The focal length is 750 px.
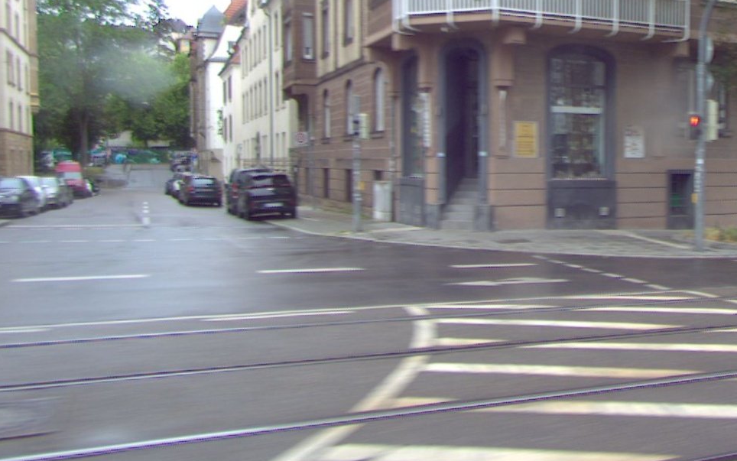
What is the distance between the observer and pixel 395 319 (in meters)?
7.62

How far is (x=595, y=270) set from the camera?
11.6 m

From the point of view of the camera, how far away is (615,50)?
19.0 meters

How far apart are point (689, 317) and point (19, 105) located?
64650 millimetres

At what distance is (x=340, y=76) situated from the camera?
27.9 m

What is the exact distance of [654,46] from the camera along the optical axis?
19.0m

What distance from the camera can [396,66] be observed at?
21453 mm

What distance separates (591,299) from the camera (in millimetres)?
8778

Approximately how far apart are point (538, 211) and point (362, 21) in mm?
7268

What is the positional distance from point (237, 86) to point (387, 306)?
5797 cm

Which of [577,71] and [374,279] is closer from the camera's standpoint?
[374,279]

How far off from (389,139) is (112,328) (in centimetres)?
1516

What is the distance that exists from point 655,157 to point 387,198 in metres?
7.86

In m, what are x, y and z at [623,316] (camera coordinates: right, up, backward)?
(2.64, -0.87, -7.56)

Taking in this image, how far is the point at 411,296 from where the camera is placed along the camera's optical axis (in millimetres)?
9250

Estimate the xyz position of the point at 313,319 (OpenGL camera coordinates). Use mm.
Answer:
(-500, -830, -7619)

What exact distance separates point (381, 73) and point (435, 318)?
15.9m

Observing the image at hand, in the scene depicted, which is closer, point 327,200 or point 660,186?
point 660,186

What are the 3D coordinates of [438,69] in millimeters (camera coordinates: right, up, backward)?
(1756, 3862, -18668)

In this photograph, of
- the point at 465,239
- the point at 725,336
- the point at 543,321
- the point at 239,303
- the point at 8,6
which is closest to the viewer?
the point at 725,336

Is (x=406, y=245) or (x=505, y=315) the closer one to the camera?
(x=505, y=315)

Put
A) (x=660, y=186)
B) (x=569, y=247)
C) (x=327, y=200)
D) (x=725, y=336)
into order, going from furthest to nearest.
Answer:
1. (x=327, y=200)
2. (x=660, y=186)
3. (x=569, y=247)
4. (x=725, y=336)

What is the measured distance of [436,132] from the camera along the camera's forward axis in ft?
61.9
